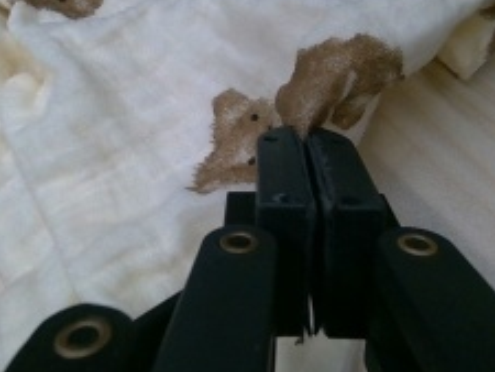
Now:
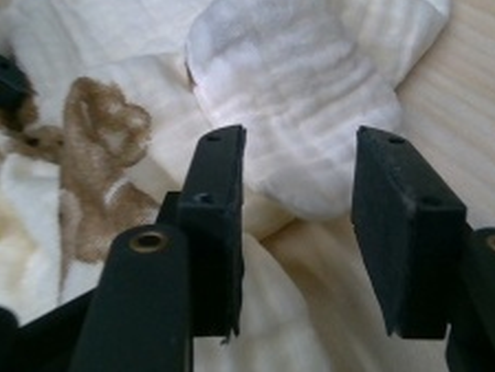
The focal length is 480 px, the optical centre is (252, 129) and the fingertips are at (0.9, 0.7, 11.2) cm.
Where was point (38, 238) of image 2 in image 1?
[48, 66]
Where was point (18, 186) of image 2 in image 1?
[26, 27]
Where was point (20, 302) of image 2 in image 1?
[34, 116]
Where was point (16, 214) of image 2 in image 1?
[28, 47]
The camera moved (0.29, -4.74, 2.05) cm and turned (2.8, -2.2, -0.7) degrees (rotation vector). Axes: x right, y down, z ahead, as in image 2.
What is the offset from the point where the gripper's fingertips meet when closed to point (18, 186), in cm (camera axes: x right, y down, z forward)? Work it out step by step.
Match in image 1: (26, 27)
Lens distortion: small
Without the rotation = (26, 27) rotated by (-2.8, 2.2, 0.7) degrees = (51, 50)
Shift in y = 50 − 186 = -136 px
Pixels from centre = 50 − 129 = -79 px
Depth = (focal length × move down − pixels from centre × move ahead) ÷ shift = (480 × (-4.74) − (-79) × 2.05) ÷ (-136) = (-2275.2 − (-161.95)) ÷ (-136) = -2113.25 ÷ (-136) = 15.5 cm
Right of the camera = (x − centre x) × depth ÷ focal length = (18 − 252) × 15.5 ÷ 480 = -7.6 cm
Down from the camera = (y − centre y) × depth ÷ focal length = (186 − 129) × 15.5 ÷ 480 = 1.8 cm
From the fingertips = (right, down, depth) − fingertips = (-7.6, 1.8, 15.5) − (0.9, 0.7, 11.2) = (-8.5, 1.1, 4.3) cm
Between the fingers? no
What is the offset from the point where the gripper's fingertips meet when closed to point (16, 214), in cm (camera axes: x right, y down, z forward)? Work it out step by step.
Match in image 1: (28, 47)
Lens distortion: small
Without the rotation = (28, 47) rotated by (-2.8, 2.2, 0.7) degrees = (52, 70)
Shift in y = 70 − 214 = -144 px
Pixels from centre = 70 − 129 = -59 px
Depth = (focal length × move down − pixels from centre × move ahead) ÷ shift = (480 × (-4.74) − (-59) × 2.05) ÷ (-144) = (-2275.2 − (-120.95)) ÷ (-144) = -2154.25 ÷ (-144) = 15.0 cm
Right of the camera = (x − centre x) × depth ÷ focal length = (16 − 252) × 15.0 ÷ 480 = -7.4 cm
Down from the camera = (y − centre y) × depth ÷ focal length = (214 − 129) × 15.0 ÷ 480 = 2.7 cm
From the fingertips = (right, down, depth) − fingertips = (-7.4, 2.7, 15.0) − (0.9, 0.7, 11.2) = (-8.3, 2.0, 3.8) cm
Between the fingers? no
